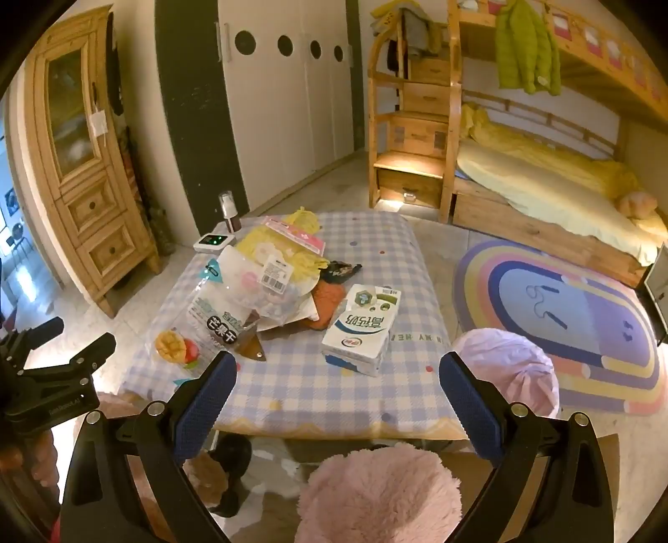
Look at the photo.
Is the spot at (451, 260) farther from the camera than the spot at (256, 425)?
yes
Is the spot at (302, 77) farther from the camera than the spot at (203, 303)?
yes
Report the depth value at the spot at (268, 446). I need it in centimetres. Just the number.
57.7
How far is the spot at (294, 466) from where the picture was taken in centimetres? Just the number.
53.6
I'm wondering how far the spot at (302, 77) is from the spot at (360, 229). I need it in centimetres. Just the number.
163.1
